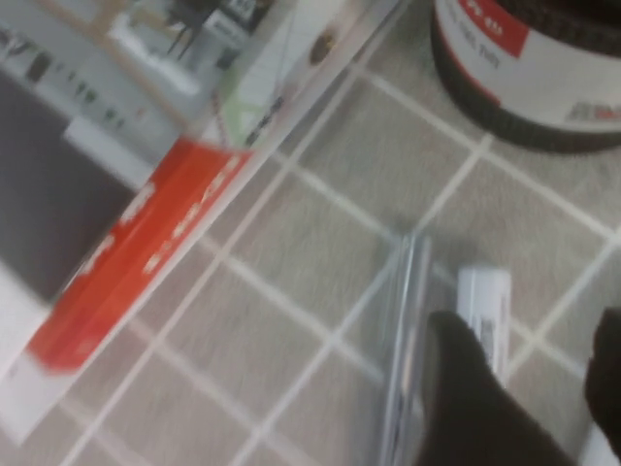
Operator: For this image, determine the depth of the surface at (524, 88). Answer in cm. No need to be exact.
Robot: The distance between the lens and the surface at (524, 88) is 15 cm.
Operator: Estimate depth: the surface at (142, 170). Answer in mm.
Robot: The distance between the lens and the surface at (142, 170) is 195 mm.
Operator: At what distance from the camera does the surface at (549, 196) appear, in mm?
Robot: The camera sees the surface at (549, 196) at a depth of 187 mm.
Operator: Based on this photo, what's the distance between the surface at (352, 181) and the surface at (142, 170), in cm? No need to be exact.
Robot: Between the surface at (352, 181) and the surface at (142, 170), the distance is 7 cm.
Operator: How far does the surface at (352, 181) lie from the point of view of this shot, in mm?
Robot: The depth of the surface at (352, 181) is 201 mm.
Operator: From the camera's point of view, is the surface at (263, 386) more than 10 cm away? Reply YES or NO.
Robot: YES
